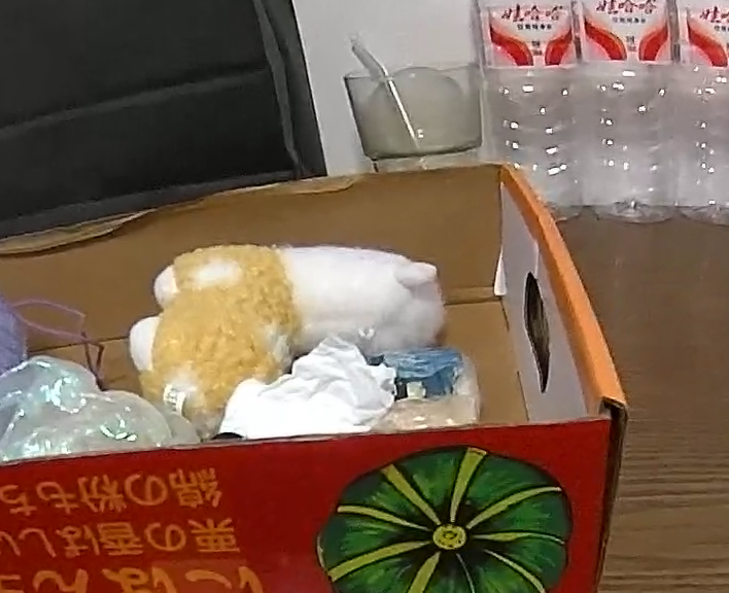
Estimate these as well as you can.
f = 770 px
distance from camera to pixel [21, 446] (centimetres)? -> approximately 20.9 cm
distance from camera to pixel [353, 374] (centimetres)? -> approximately 22.5 cm
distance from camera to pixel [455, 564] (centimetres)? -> approximately 17.1 cm
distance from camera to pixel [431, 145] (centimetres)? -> approximately 48.1 cm
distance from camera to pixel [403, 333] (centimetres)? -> approximately 31.7 cm
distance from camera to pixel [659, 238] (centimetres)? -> approximately 46.7 cm
